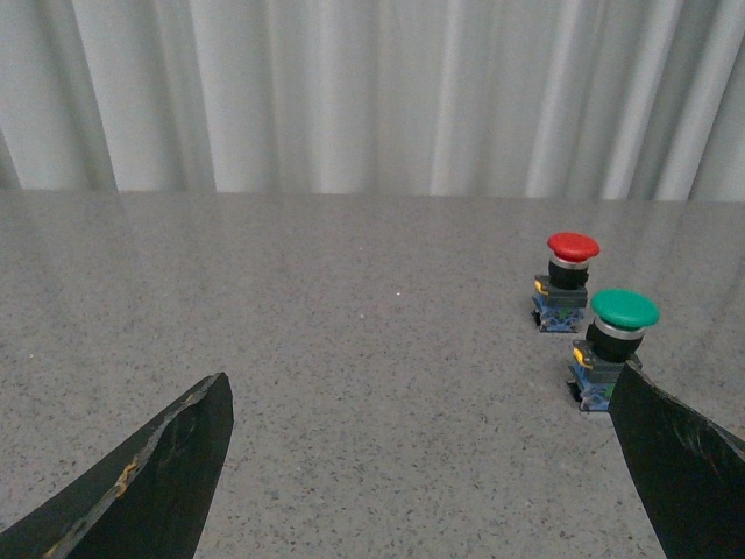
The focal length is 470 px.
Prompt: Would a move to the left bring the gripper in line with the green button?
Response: no

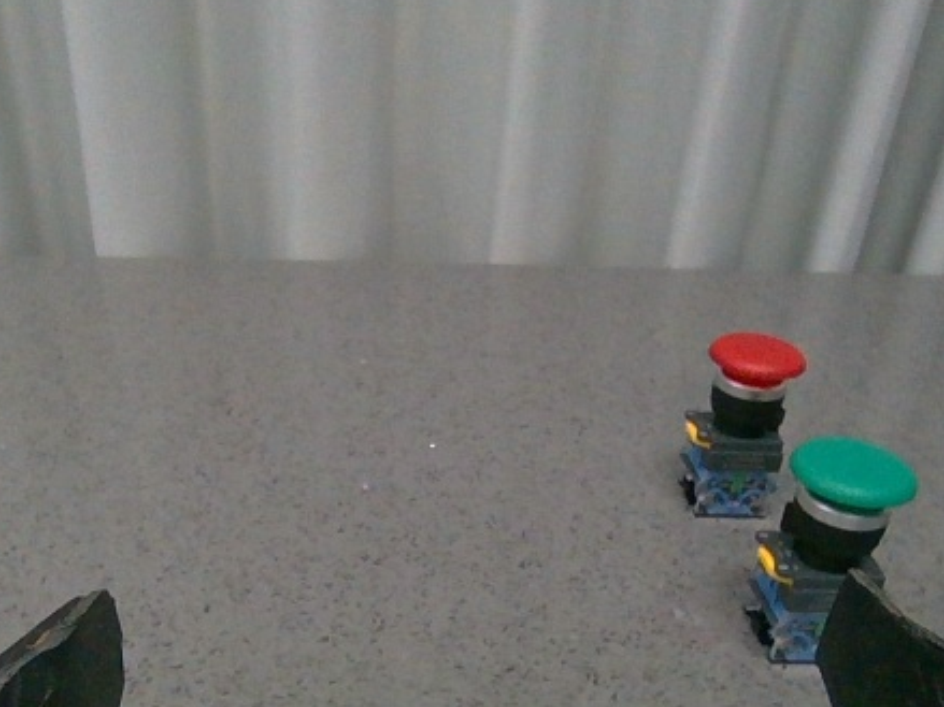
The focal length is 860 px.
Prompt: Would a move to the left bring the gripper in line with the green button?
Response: no

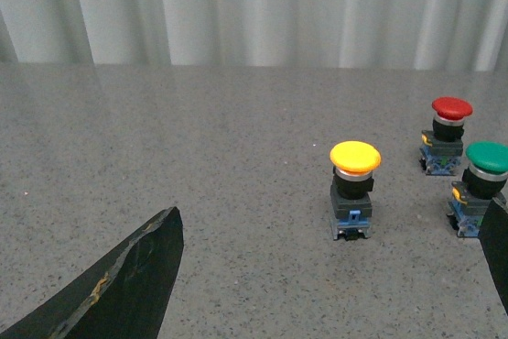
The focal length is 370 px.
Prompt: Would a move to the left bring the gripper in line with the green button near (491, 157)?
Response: no

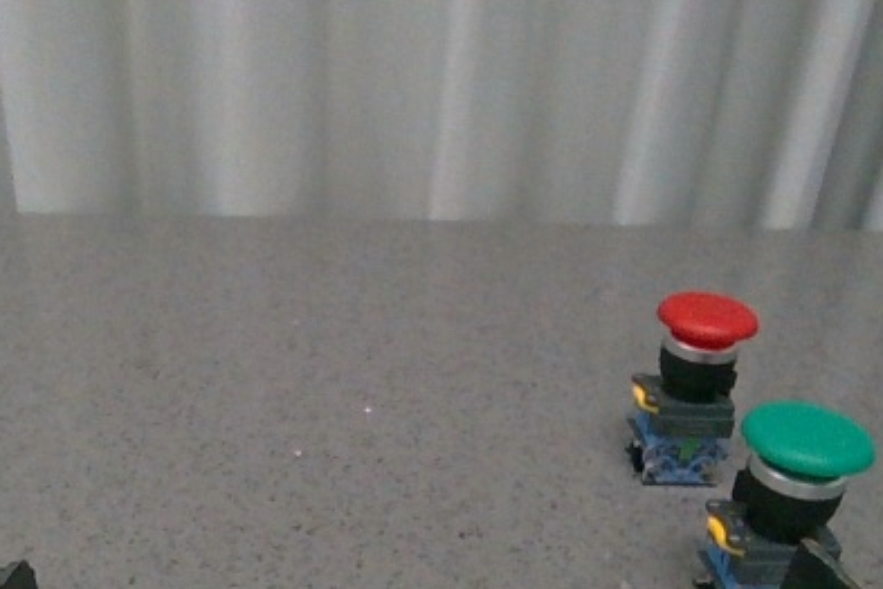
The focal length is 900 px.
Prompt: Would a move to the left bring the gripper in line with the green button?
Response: no

